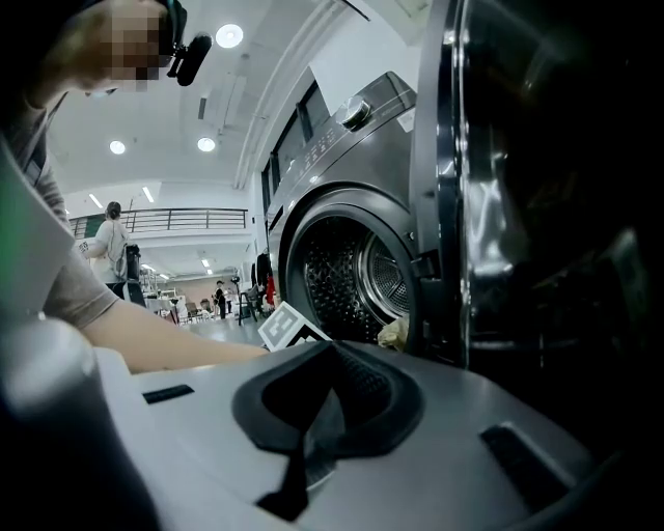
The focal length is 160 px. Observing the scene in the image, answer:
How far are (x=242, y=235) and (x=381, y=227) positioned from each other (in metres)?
5.605

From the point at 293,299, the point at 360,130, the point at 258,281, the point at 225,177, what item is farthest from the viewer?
the point at 225,177

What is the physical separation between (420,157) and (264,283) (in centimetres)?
341.5

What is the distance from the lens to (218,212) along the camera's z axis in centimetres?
452.1

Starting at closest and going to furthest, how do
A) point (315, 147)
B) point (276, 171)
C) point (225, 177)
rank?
point (315, 147)
point (276, 171)
point (225, 177)

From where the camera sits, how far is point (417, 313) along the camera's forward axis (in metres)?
0.182

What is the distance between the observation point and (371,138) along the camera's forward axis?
198 mm

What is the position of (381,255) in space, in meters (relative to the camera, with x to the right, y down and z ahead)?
(0.243, -0.037, 0.753)

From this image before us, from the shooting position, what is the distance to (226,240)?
4493 millimetres

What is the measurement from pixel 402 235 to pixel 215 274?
650.2 centimetres

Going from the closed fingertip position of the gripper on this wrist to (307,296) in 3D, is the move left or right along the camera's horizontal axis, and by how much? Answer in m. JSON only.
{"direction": "left", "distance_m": 0.078}

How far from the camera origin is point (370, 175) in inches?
8.14

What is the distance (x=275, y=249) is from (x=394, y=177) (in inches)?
16.38

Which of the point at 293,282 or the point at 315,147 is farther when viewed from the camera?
the point at 293,282

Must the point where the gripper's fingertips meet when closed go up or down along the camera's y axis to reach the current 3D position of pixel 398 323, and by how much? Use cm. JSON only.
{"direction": "down", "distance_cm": 12.9}

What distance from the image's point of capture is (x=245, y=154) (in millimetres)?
3856

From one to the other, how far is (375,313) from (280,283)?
0.483 m

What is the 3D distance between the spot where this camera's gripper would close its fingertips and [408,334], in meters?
0.152

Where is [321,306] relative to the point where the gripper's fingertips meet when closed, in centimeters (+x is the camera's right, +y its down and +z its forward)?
(-3.6, 11.4, 48.1)

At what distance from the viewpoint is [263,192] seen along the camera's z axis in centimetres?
458.8

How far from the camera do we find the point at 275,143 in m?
3.682

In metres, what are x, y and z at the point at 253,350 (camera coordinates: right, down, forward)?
(-0.116, 0.128, 0.199)

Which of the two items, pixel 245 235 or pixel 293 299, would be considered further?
pixel 245 235

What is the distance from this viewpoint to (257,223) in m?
4.279

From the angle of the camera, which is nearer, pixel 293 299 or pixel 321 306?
pixel 293 299

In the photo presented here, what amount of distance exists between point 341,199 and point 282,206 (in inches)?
9.13

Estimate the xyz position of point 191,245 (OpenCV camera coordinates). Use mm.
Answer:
(-4381, -556, 3872)
